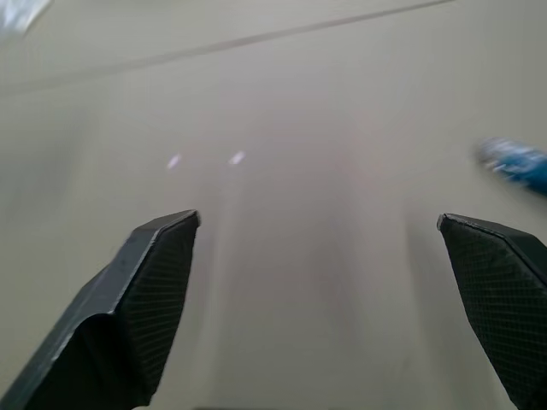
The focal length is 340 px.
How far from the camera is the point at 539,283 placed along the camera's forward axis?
0.201ft

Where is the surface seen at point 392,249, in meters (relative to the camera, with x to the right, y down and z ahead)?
(0.046, 0.017, 0.125)

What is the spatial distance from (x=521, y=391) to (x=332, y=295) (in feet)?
0.198

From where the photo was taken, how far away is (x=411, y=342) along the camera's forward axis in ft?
0.328

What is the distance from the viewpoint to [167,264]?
0.076 meters

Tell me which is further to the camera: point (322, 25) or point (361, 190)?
point (322, 25)

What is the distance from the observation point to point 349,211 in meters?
0.140

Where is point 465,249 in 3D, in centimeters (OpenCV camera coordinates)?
(5.2, 1.2, 8.8)

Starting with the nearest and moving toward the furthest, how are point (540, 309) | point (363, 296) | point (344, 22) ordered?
point (540, 309) → point (363, 296) → point (344, 22)

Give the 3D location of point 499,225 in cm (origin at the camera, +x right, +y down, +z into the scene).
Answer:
(5.5, 0.5, 7.9)

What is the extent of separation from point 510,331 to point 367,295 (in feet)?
0.166

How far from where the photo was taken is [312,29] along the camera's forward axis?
8.63 inches

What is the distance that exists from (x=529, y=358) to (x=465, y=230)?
0.107ft

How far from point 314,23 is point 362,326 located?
0.196 m

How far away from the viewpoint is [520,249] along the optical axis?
6.8cm

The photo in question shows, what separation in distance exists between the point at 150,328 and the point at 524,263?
0.075 m

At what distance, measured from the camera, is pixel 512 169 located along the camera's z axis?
0.135 m

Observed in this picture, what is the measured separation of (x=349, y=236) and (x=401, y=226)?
0.066 ft

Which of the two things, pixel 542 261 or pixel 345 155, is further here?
pixel 345 155

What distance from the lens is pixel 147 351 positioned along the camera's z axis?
2.58 inches

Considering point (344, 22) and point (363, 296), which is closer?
point (363, 296)

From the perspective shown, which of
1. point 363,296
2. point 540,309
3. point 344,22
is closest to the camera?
point 540,309

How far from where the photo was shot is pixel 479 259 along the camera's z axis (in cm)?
8.1
